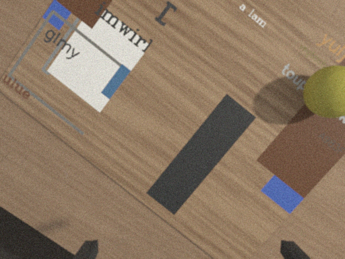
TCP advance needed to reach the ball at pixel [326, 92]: 8.1 cm
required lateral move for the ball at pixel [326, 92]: right
